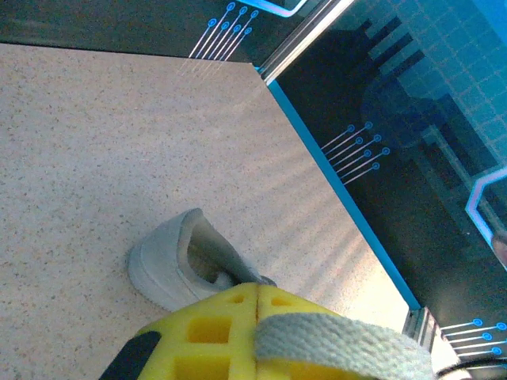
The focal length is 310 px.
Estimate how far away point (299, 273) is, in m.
0.52
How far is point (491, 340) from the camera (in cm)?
69.8
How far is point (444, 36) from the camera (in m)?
0.61
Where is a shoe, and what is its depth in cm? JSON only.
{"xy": [184, 263], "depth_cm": 28.8}
